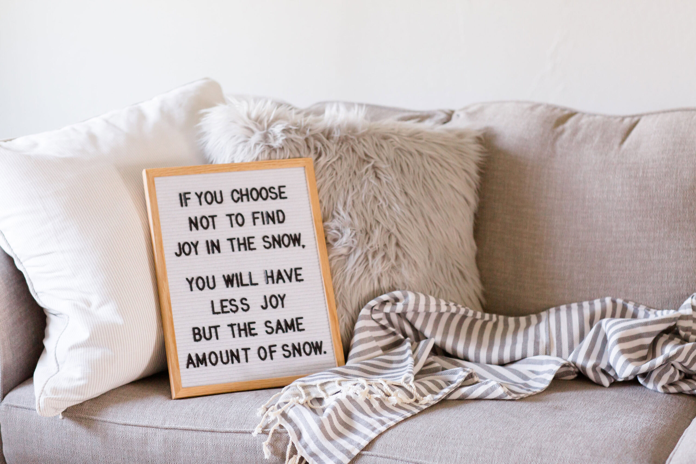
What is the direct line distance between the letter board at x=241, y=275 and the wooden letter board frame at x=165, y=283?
approximately 0.4 feet
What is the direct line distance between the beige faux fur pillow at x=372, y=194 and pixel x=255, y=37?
approximately 2.4 feet
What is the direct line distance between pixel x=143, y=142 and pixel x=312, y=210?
approximately 1.1 feet
